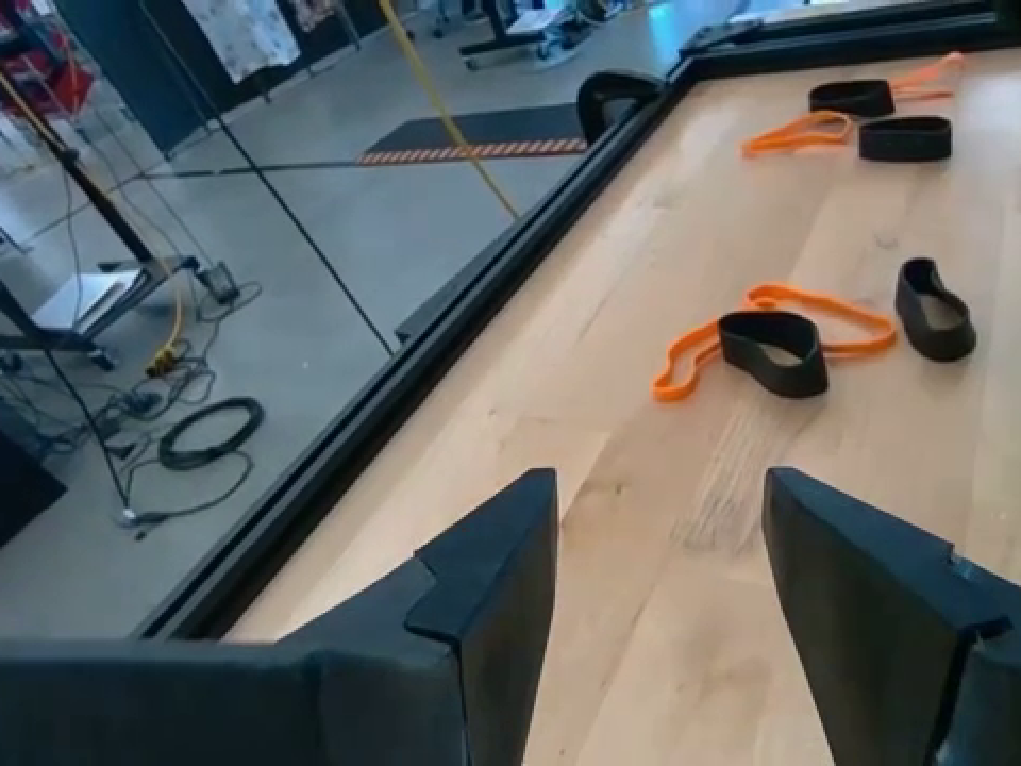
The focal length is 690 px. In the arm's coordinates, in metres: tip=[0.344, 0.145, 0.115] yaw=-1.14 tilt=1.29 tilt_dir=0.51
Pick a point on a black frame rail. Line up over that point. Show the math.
Black frame rail: at (388, 403)
Where the gripper would land: below the picture
Offset right in the picture ~ -0.148 m
Offset up in the picture ~ 0.196 m
Picture right, in the arm's axes = (cos(yaw), sin(yaw)) = (cos(-1.14), sin(-1.14)) = (0.418, -0.909)
Picture up, in the arm's axes = (-sin(yaw), cos(yaw)) = (0.909, 0.418)
Move = offset right * picture right + offset up * picture up = -0.148 * (0.418, -0.909) + 0.196 * (0.909, 0.418) = (0.116, 0.216) m
Target = tip + move = (0.344, 0.145) + (0.116, 0.216) = (0.460, 0.361) m
Length of the move = sqrt(0.116**2 + 0.216**2) = 0.245 m
Lined up to begin with (within 0.02 m)? 0.245 >= 0.02, so no
